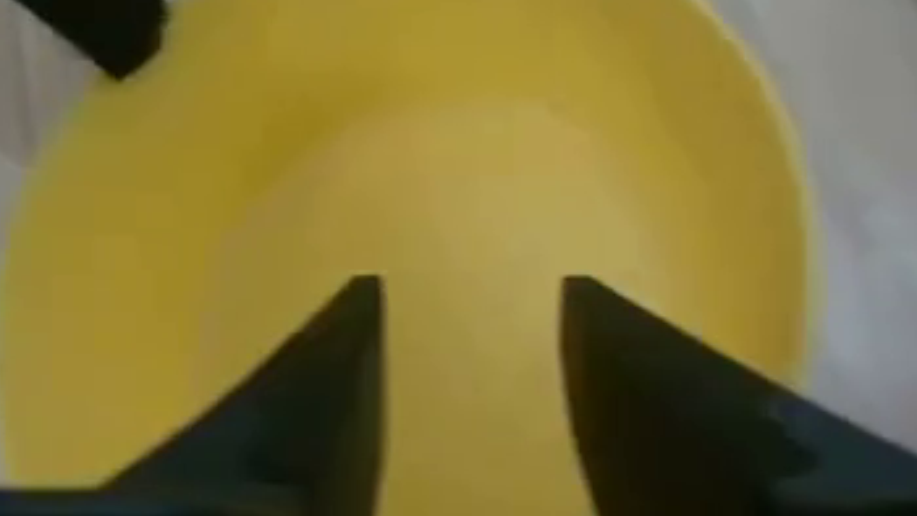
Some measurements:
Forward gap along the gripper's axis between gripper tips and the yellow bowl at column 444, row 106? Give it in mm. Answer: About 53 millimetres
